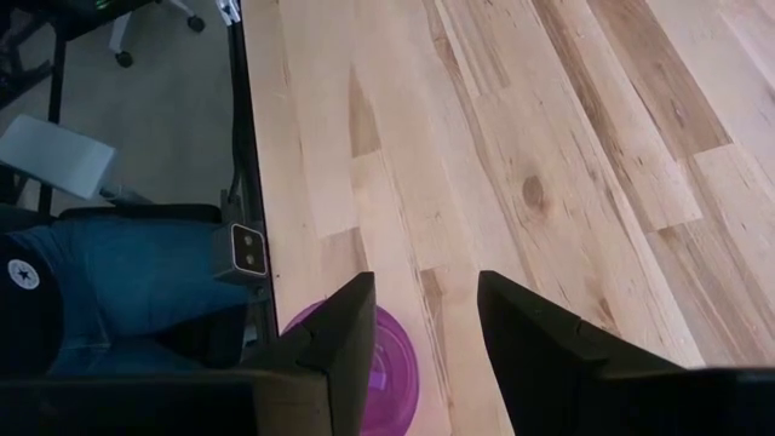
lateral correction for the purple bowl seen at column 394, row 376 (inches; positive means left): 0.5
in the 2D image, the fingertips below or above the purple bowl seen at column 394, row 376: above
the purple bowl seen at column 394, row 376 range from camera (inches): 12.6
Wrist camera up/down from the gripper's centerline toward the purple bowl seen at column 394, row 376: down
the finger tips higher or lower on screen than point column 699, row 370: higher
